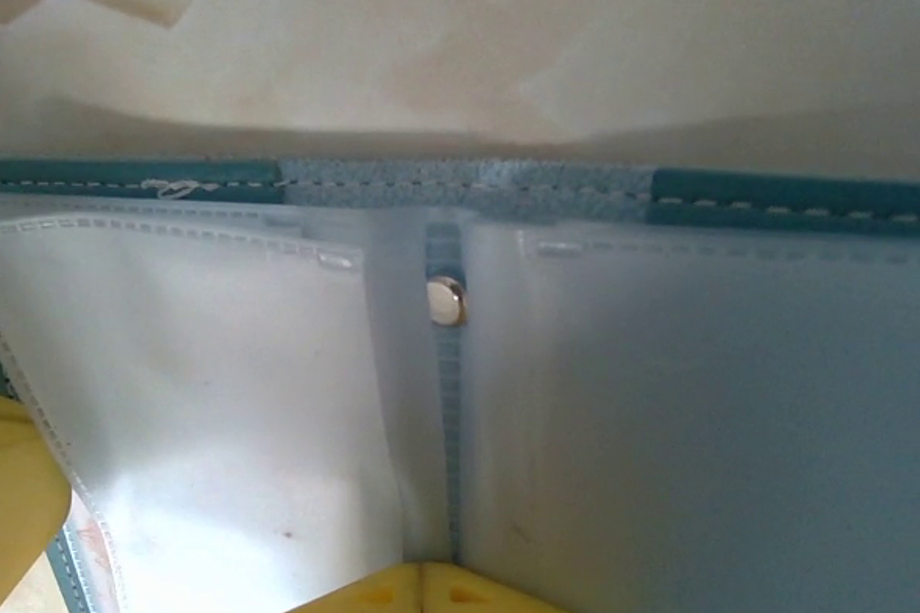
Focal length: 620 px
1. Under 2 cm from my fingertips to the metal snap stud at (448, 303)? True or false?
false
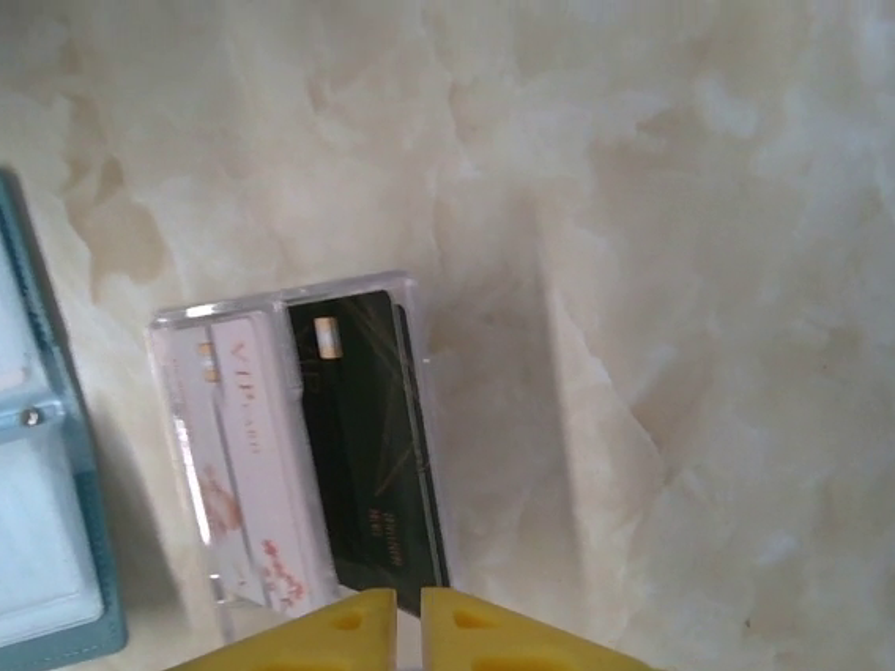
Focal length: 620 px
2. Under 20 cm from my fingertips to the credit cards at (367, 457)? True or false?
true
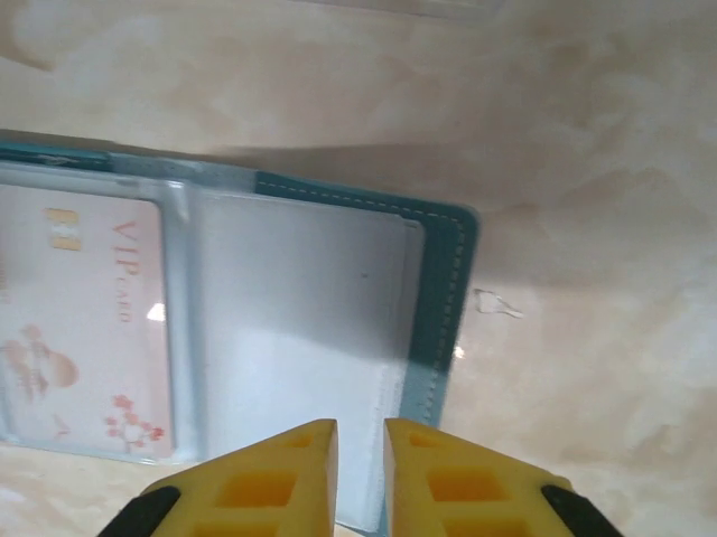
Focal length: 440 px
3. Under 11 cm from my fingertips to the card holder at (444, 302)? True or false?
true
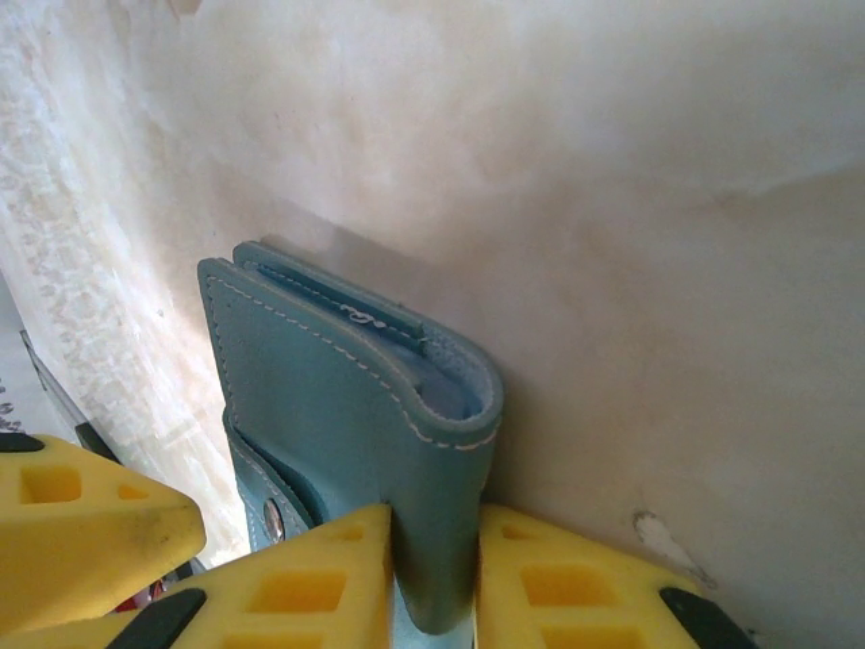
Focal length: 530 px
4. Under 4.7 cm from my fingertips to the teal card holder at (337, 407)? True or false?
true
